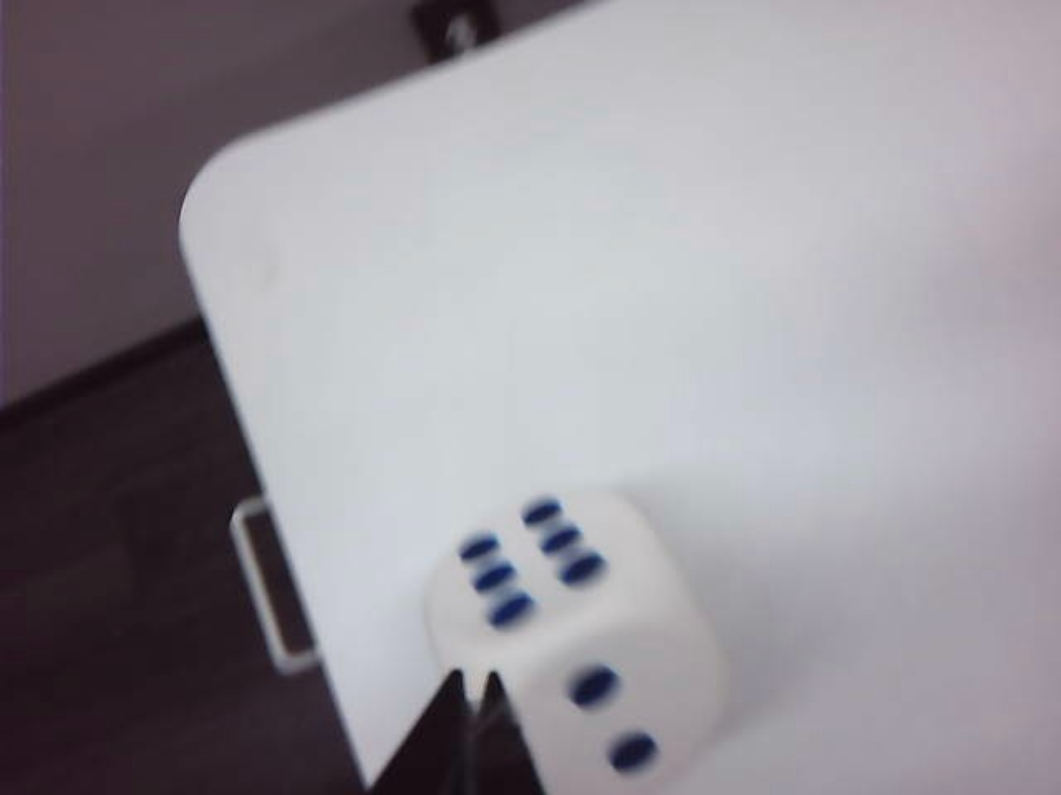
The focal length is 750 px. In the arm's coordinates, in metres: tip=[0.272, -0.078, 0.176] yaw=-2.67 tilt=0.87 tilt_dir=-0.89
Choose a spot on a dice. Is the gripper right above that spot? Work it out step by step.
Dice: at (572, 638)
Spot straight below the gripper: (614, 684)
Gap right in the picture ≈ -0.010 m
Gap up in the picture ≈ 0.012 m
Picture right, in the arm's axes = (cos(yaw), sin(yaw)) = (cos(-2.67), sin(-2.67)) = (-0.891, -0.454)
Picture up, in the arm's axes = (-sin(yaw), cos(yaw)) = (0.454, -0.891)
Move = gap right · picture right + gap up · picture up = -0.010 · (-0.891, -0.454) + 0.012 · (0.454, -0.891) = (0.014, -0.006) m
Target = tip + move = (0.272, -0.078) + (0.014, -0.006) = (0.286, -0.084) m
Distance to move = √(0.014² + (-0.006)²) = 0.015 m
Lined up (within 0.02 m)? 0.015 < 0.02, so yes
